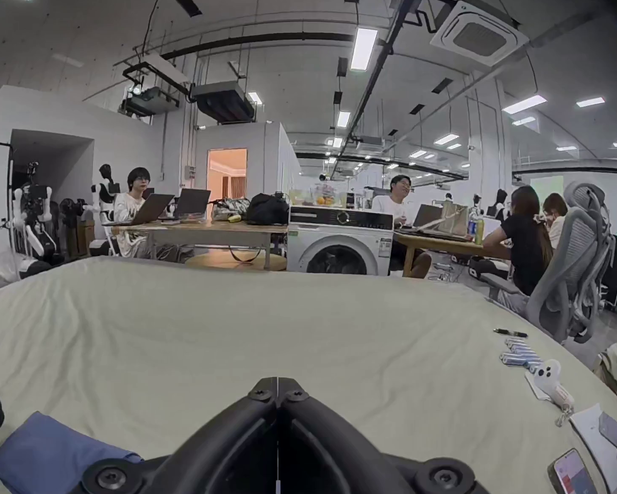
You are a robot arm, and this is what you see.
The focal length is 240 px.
How long would a straight line from point x=154, y=120 to point x=335, y=109 be? Report lengths in metres.
about 5.72 m

Which object, point x=88, y=419 or point x=271, y=101, has more distance to the camera?
point x=271, y=101

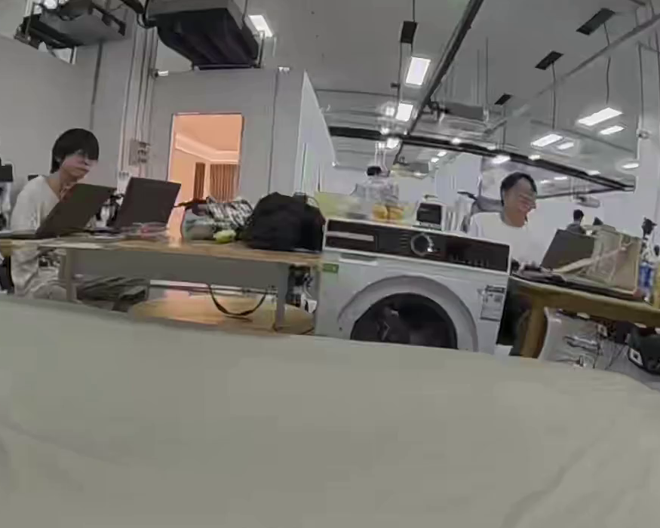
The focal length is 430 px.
How long would a straight line from point x=453, y=10 to point x=579, y=101 be? Report lengths in metres.
about 2.85 m

Which object, point x=579, y=101 or point x=97, y=177, has more distance to the camera?
point x=579, y=101

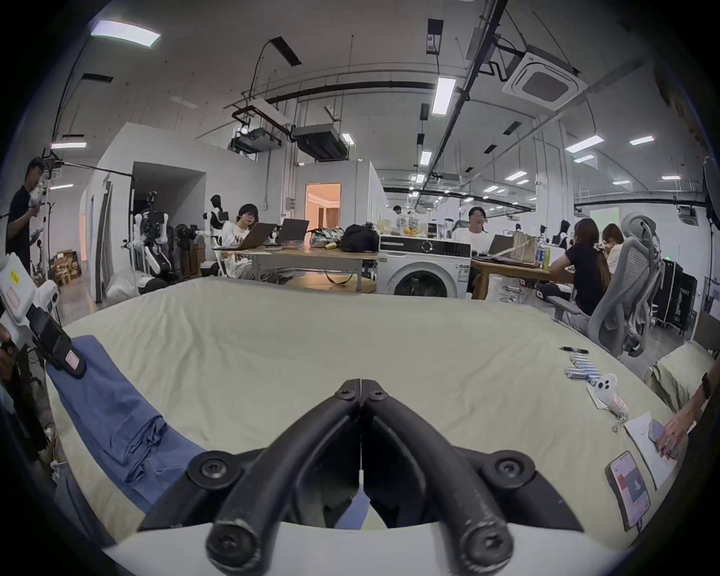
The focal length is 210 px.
How long would a straight line from point x=254, y=122 to point x=444, y=195 be? Report lengths in metres.
about 6.74 m

Which object, point x=273, y=200 or point x=444, y=195, has more distance to the camera?
point x=444, y=195

